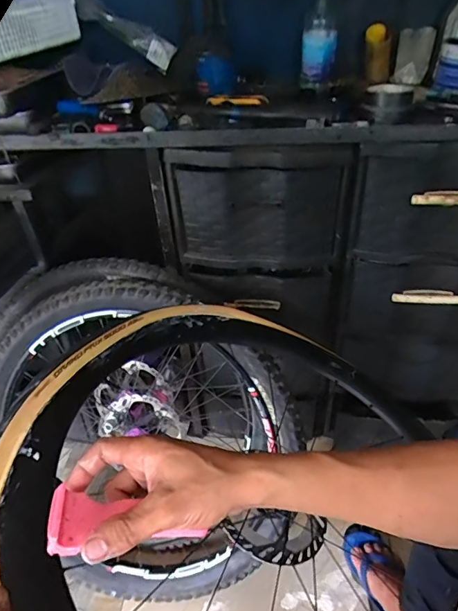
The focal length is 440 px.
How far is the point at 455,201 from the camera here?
77.2 centimetres

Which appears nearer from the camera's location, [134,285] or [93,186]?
[134,285]

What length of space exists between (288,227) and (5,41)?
0.598m

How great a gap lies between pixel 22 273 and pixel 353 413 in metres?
0.834

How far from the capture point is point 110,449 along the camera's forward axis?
14.13 inches

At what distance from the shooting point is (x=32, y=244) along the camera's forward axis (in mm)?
931

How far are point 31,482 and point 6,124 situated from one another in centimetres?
63.8

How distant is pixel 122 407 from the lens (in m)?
0.943

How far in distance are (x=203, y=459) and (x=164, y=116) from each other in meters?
0.651

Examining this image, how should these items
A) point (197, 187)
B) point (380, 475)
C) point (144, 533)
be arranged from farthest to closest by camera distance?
point (197, 187) → point (380, 475) → point (144, 533)

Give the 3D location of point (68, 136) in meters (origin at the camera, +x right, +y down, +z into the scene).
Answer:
(-0.278, -0.292, 0.770)

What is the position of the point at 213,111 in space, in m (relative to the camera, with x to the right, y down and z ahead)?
(-0.029, -0.359, 0.821)

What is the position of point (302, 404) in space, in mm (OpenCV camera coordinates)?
(199, 268, 1173)

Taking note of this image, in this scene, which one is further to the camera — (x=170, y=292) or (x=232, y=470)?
(x=170, y=292)

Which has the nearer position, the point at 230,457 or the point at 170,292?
the point at 230,457

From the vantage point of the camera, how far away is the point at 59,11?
2.924ft

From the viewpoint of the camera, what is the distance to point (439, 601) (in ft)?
2.510

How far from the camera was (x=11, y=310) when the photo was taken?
37.82 inches

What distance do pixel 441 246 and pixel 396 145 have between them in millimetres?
224

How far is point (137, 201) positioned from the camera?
1.306 metres

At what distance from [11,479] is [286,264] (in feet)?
2.068

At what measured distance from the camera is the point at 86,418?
1.219 metres

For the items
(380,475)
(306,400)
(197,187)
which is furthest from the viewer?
(306,400)
